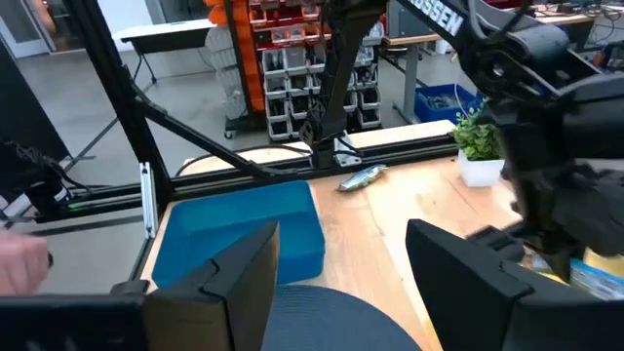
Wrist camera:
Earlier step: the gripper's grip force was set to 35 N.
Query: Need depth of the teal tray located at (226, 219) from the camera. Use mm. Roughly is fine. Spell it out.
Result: Six hundred eight millimetres.
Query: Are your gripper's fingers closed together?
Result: No, they're apart
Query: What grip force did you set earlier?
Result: I set the grip force to 35 N.
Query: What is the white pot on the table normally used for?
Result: Holding a plant
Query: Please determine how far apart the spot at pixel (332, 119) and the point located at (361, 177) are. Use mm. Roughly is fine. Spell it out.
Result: One hundred forty millimetres.
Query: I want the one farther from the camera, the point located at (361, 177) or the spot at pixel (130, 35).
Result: The spot at pixel (130, 35).
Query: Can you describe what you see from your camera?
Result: Between two dark gripper fingers is a wooden table with a blue tray, a small shiny packet, a potted green plant and a round dark mat, with a black robot arm to the right and shelves of bins behind.
